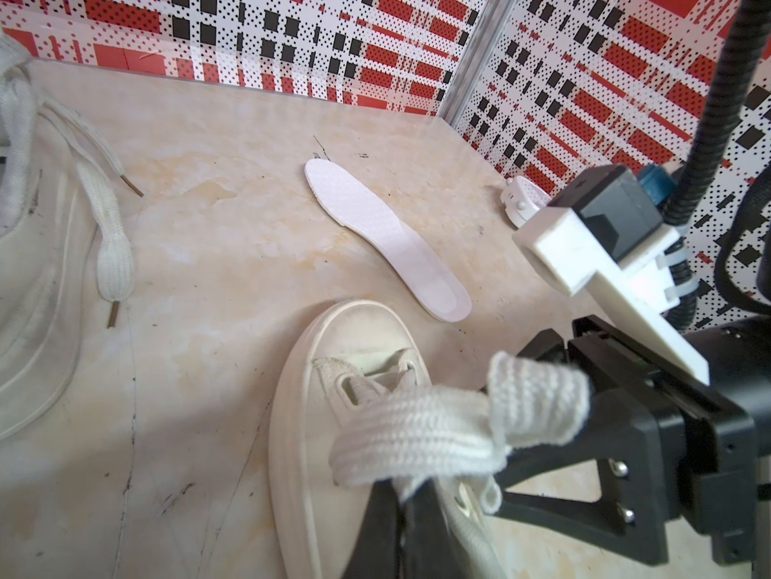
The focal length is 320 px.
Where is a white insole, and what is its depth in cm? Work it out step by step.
Pixel: (355, 208)
Edge pixels: (309, 161), (466, 315)
Apparent span = √((466 − 309)² + (315 − 161)²) = 220 px
Physical span ≈ 23.9 cm
Depth = focal length × physical span / apparent span = 320 × 23.9 / 220 = 34.8 cm
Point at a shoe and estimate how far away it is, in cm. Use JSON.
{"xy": [24, 139], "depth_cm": 14.3}
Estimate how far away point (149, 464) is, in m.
0.165
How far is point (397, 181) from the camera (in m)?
0.451
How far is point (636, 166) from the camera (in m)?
0.523
